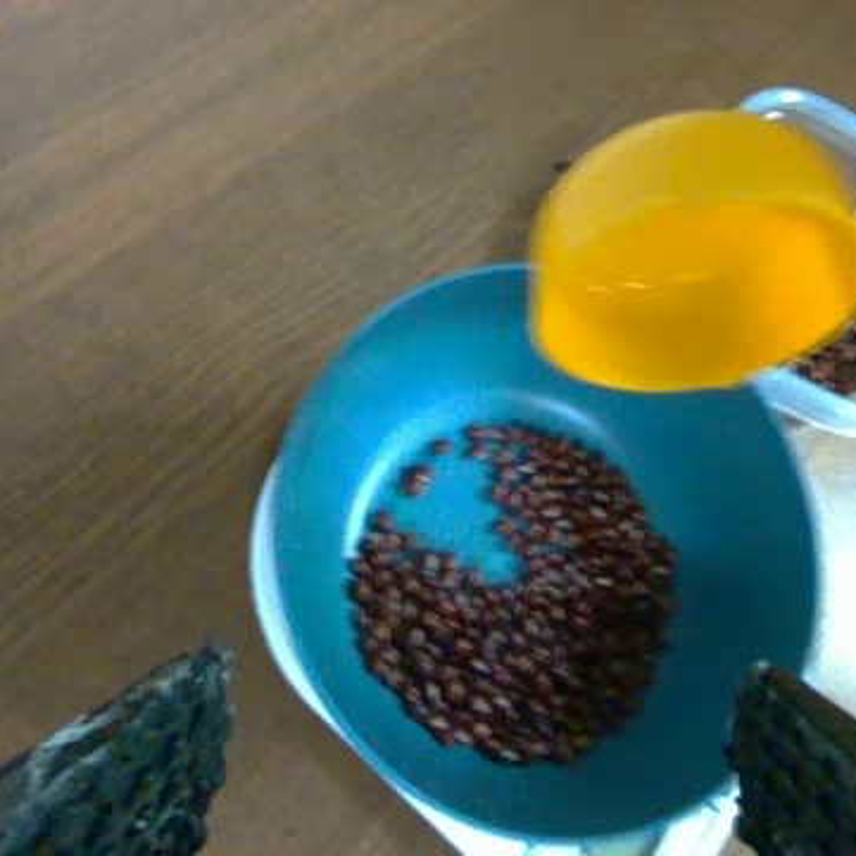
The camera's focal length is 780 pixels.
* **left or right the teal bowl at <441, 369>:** left
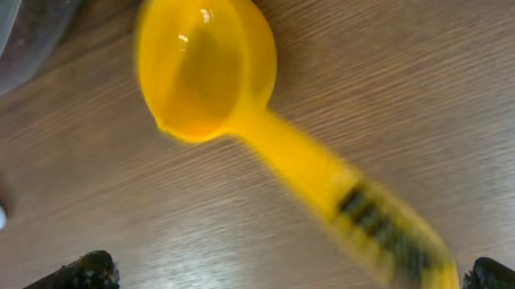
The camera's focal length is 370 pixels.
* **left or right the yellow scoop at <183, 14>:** left
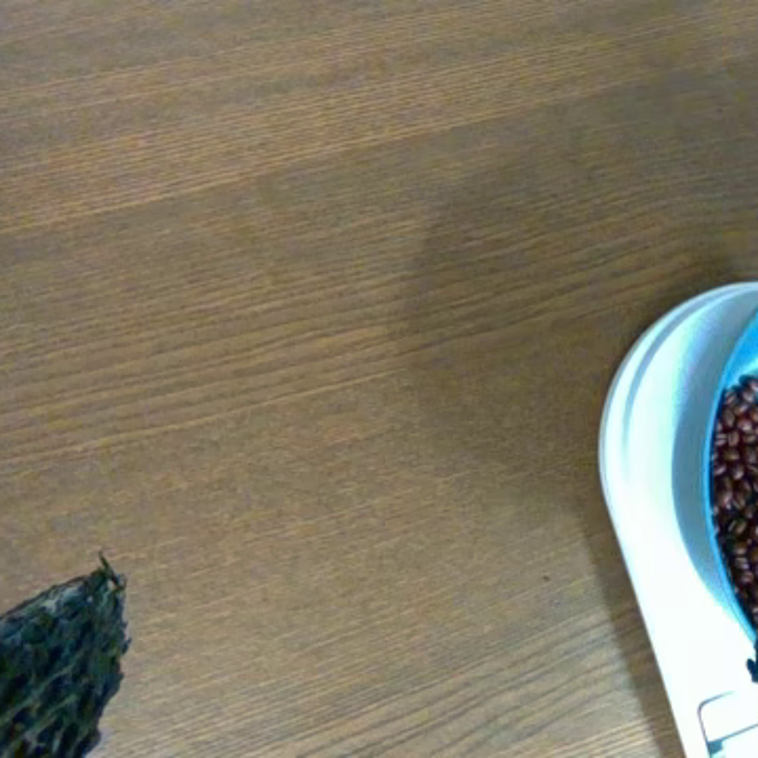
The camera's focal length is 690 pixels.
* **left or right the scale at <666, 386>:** right
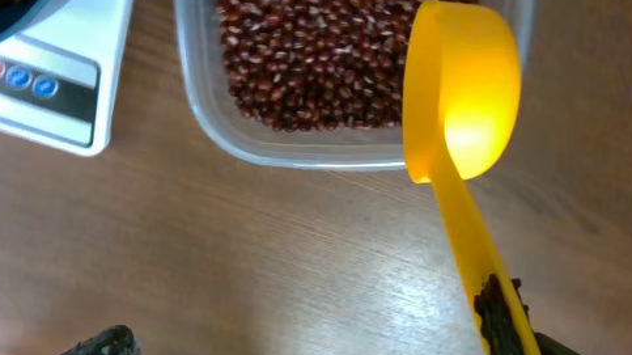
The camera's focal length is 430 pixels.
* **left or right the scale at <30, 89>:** left
